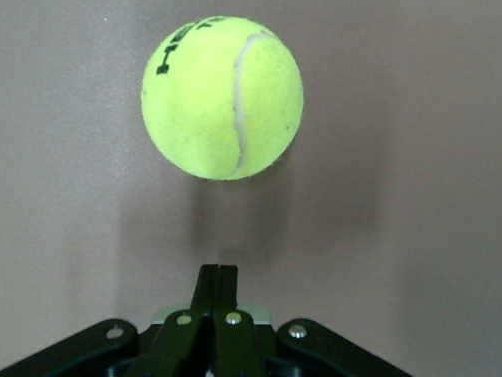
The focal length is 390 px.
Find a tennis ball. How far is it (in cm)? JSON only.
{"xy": [222, 90], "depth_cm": 13.4}
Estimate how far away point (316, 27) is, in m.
0.194
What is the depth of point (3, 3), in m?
0.178
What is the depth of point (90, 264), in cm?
18.9
